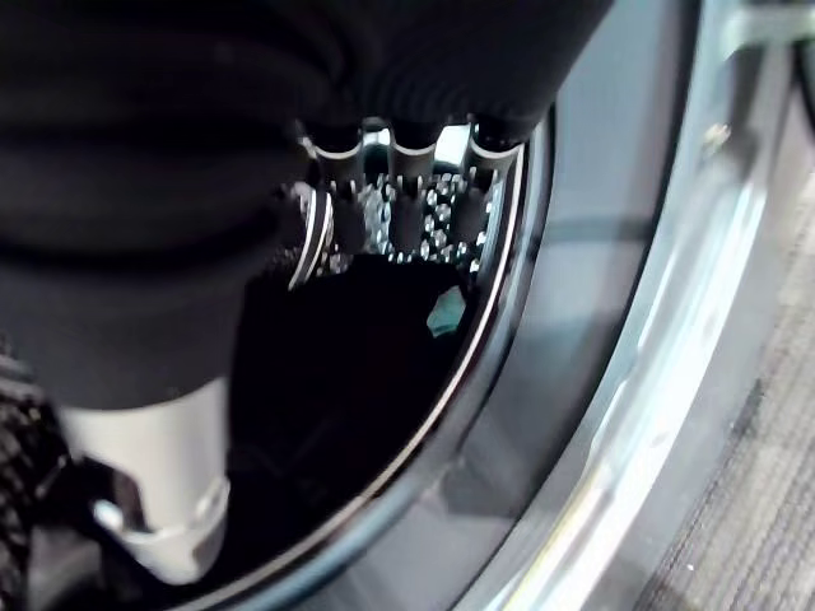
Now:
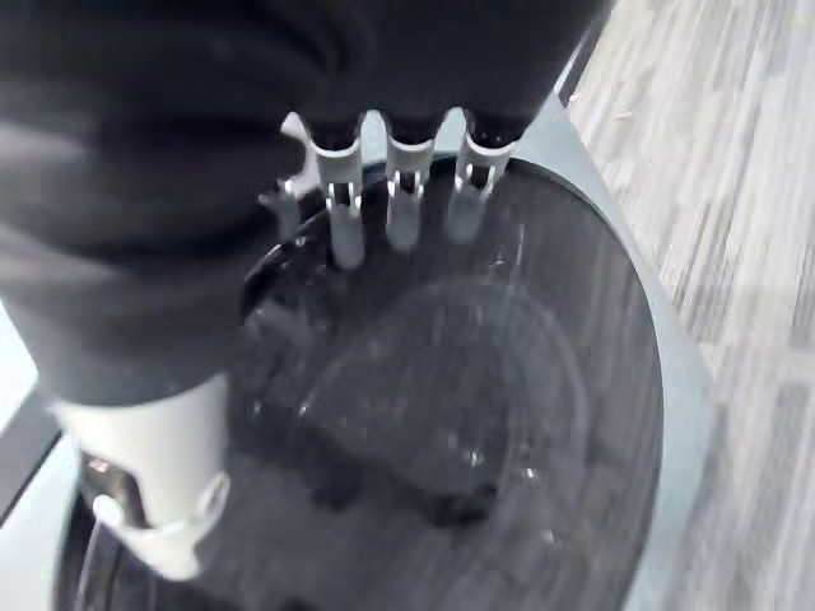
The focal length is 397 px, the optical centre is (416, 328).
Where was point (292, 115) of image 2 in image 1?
on the gripper
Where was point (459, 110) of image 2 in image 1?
on the gripper
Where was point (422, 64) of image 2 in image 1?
on the gripper
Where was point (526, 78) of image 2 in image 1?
on the gripper
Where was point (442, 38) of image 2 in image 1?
on the gripper
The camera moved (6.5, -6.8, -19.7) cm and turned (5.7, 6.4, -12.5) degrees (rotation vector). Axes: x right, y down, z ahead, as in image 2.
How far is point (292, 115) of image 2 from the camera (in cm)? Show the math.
Same point in image 1: it moves with the camera, so can't triangulate
Depth by eye: about 8.9 cm
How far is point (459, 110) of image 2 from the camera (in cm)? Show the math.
Same point in image 1: it moves with the camera, so can't triangulate
Depth by eye: about 6.8 cm
